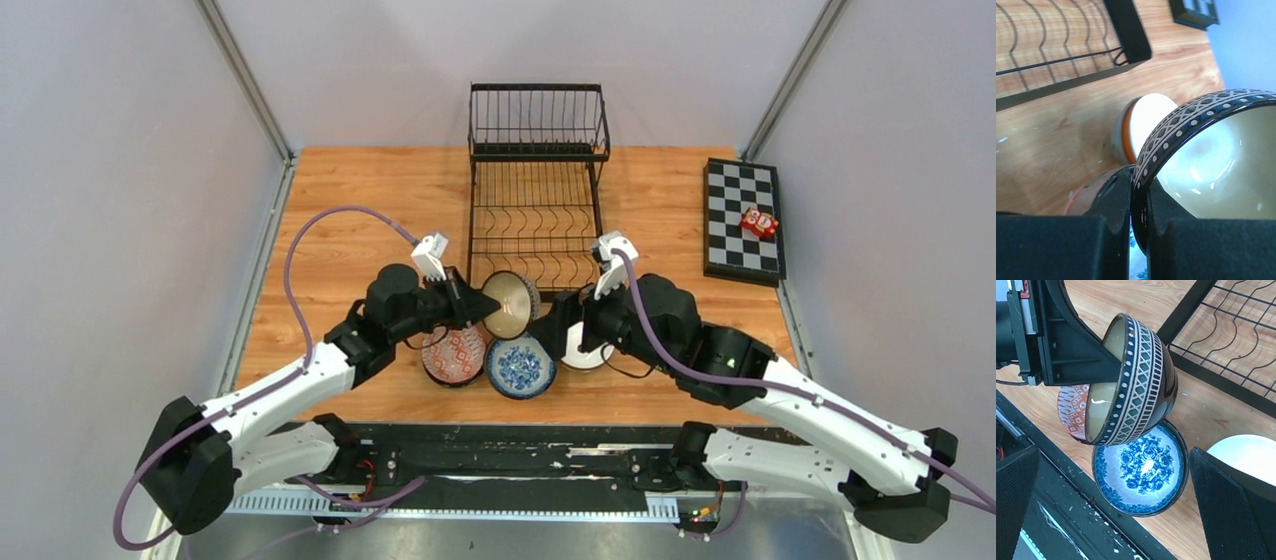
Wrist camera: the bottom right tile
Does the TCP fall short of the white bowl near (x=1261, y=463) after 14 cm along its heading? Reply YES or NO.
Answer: NO.
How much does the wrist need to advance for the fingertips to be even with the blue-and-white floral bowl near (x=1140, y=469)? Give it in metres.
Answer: 0.093 m.
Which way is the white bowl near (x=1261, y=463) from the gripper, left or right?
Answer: Right.
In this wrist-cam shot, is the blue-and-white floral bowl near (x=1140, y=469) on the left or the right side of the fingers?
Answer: Right.
